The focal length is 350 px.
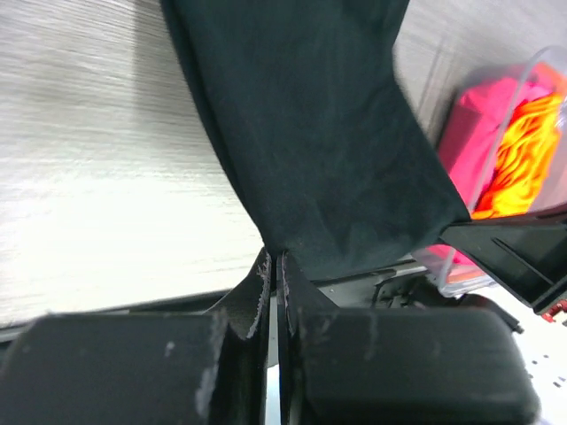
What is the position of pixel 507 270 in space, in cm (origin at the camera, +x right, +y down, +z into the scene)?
(17.0, 4.3, 26.3)

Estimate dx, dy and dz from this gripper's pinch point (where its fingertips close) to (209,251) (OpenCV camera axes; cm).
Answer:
(-6.5, 1.5, 16.9)

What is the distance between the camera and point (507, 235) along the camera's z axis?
0.842 feet

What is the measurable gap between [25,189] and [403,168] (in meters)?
0.296

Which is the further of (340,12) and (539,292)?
(340,12)

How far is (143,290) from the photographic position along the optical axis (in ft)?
0.968

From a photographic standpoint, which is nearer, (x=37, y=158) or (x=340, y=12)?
(x=37, y=158)

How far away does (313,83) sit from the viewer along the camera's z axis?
0.946 ft

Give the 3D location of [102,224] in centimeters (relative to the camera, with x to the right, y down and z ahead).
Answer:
(-13.4, 0.7, 25.4)

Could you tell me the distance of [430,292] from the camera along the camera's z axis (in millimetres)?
536

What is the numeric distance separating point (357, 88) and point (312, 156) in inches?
2.96

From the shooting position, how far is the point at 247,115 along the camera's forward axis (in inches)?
10.56

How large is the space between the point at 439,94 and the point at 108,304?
425mm

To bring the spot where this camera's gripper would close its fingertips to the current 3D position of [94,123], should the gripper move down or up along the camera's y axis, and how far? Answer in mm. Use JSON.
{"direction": "up", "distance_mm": 78}

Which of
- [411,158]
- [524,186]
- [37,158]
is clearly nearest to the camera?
[37,158]

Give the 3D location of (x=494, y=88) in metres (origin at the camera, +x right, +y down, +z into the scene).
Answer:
(0.257, -0.154, 0.419)

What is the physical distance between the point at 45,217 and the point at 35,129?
58 mm

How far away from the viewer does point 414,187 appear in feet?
1.017

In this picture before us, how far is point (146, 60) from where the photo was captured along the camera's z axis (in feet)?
0.754

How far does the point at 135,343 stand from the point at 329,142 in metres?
0.296

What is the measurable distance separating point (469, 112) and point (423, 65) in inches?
3.53

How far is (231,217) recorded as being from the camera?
0.317m

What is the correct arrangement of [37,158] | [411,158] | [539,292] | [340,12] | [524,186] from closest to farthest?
[37,158], [539,292], [340,12], [411,158], [524,186]

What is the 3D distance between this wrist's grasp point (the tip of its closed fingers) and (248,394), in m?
0.091

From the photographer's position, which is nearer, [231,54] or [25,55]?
[25,55]

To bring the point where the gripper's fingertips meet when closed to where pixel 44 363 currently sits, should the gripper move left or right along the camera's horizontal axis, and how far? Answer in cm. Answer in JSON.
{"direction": "left", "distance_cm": 1.8}

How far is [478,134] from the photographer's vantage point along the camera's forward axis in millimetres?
412
